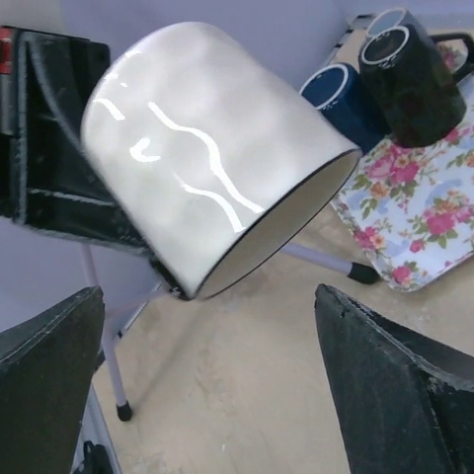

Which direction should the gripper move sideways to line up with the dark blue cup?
right
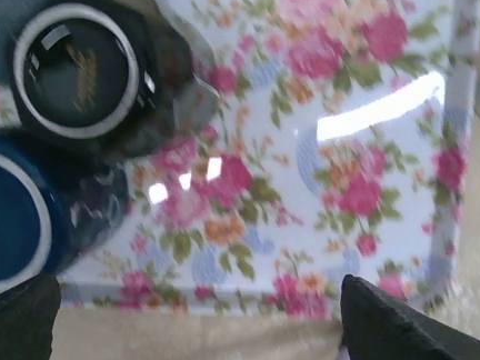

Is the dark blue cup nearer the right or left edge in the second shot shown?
left
